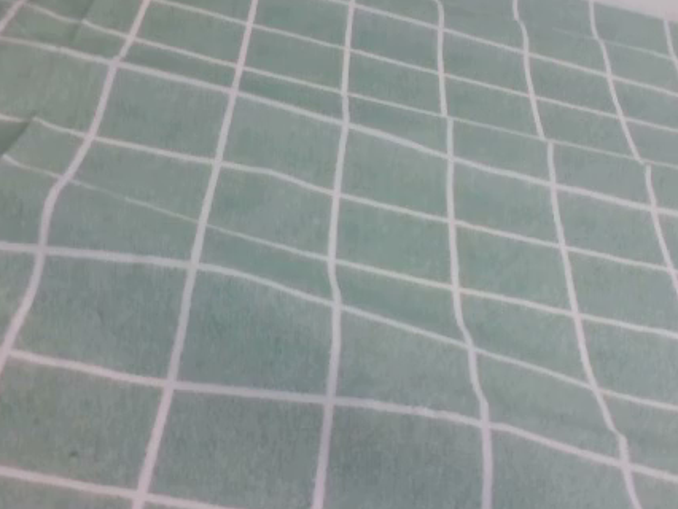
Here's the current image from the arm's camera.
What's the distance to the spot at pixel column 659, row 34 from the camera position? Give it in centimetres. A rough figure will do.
54
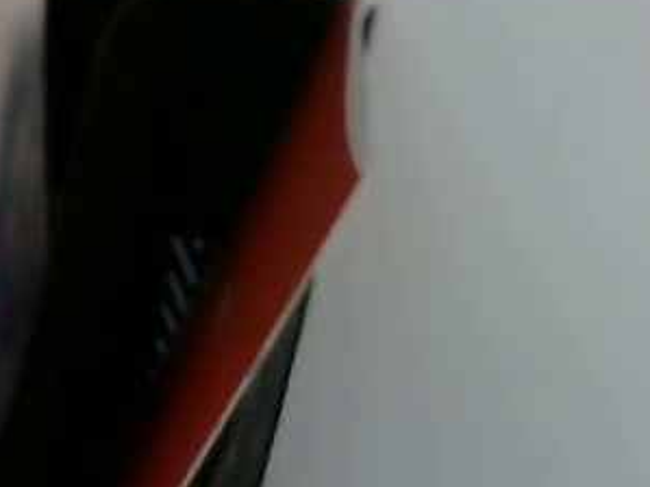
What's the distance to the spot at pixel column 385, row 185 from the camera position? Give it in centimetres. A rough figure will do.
58
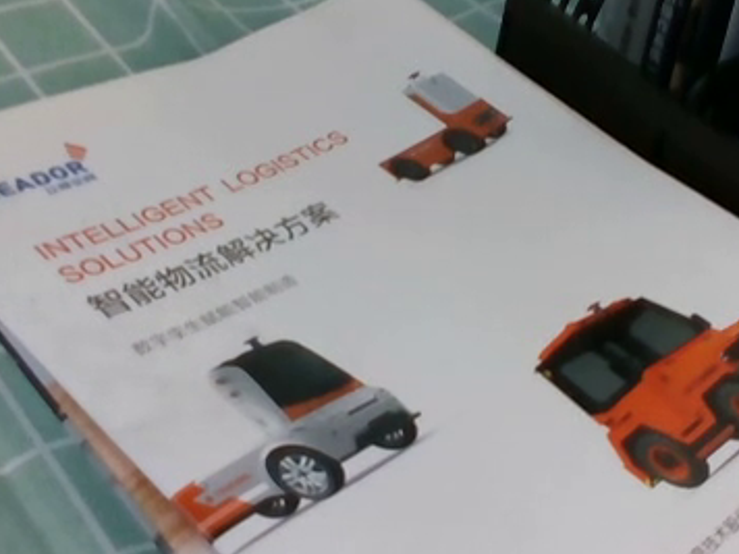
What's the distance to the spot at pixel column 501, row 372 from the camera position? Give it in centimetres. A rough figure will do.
38
